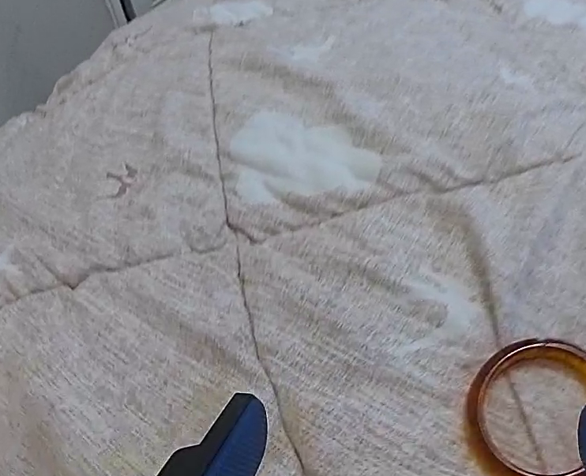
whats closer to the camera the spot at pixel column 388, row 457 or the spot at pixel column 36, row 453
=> the spot at pixel column 388, row 457
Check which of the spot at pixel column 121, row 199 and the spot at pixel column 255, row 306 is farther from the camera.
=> the spot at pixel column 121, row 199
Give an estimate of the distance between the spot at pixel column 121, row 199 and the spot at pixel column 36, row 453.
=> 18 centimeters
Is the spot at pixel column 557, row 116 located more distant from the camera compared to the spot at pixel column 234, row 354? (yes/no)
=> yes
